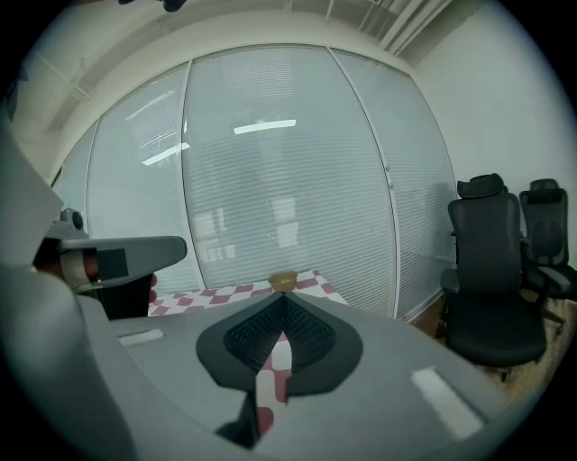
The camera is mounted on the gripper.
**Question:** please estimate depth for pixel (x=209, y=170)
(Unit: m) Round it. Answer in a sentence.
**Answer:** The depth is 0.56m.

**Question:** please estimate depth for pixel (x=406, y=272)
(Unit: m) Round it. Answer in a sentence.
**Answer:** The depth is 0.69m.

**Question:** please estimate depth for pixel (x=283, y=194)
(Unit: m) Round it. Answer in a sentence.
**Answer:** The depth is 0.60m.

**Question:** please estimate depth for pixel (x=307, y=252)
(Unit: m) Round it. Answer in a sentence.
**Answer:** The depth is 0.62m.

